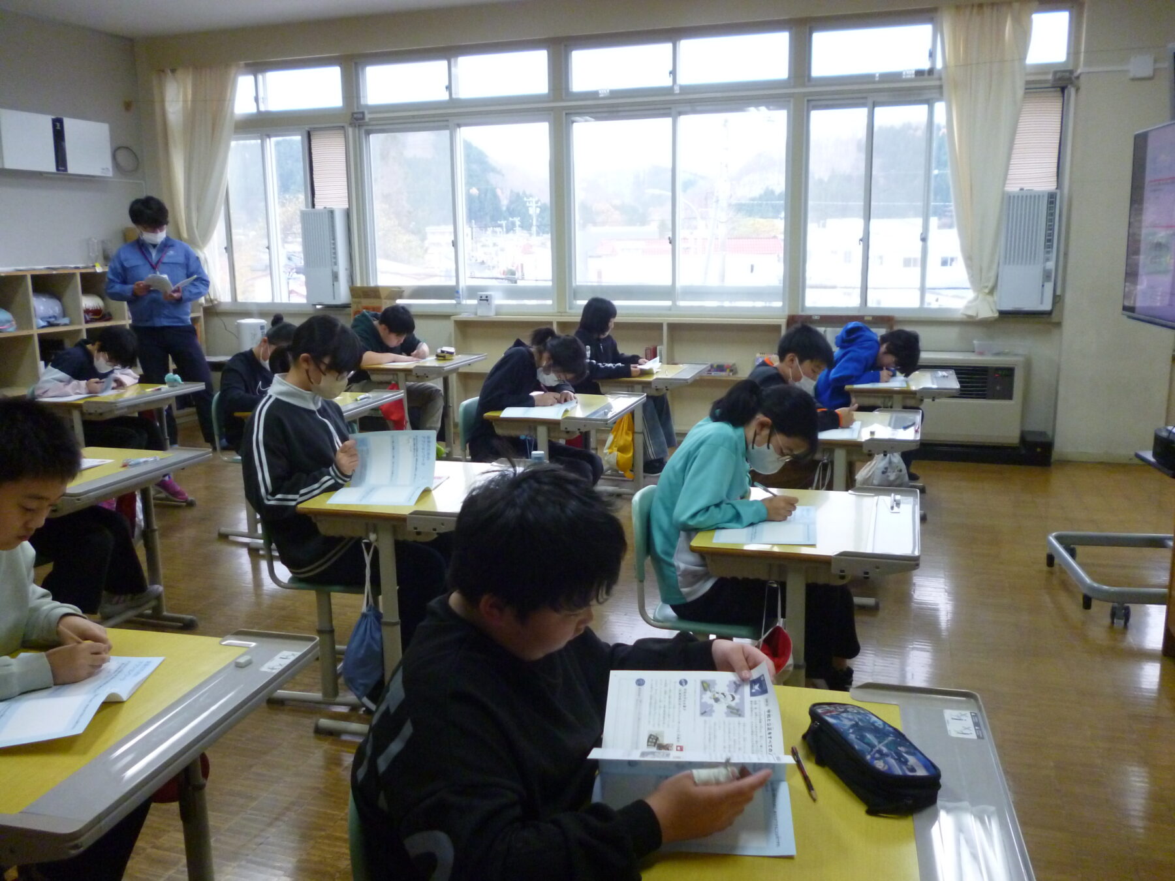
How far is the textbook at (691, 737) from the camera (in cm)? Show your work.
Endpoints: (589, 757), (792, 758)
Real span ≈ 27.2 cm
Span in the image = sqrt((792 - 589)^2 + (758 - 757)^2) = 203 px
Focal length ≈ 950 px
Distance = focal length * real span / span in the image = 950 * 27.2 / 203 = 127.3 cm
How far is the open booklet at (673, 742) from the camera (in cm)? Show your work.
Endpoints: (589, 756), (791, 757)
Real span ≈ 27.1 cm
Span in the image = sqrt((791 - 589)^2 + (757 - 756)^2) = 202 px
Distance = focal length * real span / span in the image = 950 * 27.1 / 202 = 127.5 cm
